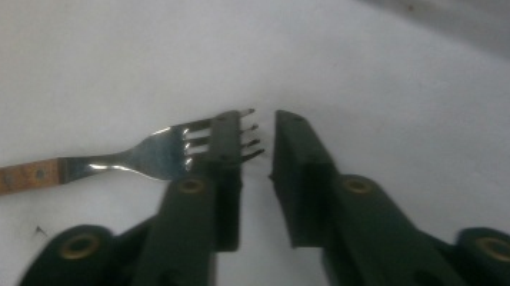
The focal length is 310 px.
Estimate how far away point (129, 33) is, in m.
0.157
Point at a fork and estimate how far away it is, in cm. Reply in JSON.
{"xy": [162, 158], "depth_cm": 13.8}
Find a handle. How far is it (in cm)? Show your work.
Position in the image: (6, 180)
Endpoints: (3, 167), (7, 194)
Span in pixels = √((7 − 3)² + (194 − 167)²) = 27 px
Real span ≈ 1.5 cm
Depth = focal length × real span ÷ span in pixels = 310 × 1.5 ÷ 27 = 17.2 cm
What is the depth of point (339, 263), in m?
0.061
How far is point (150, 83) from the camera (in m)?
0.149
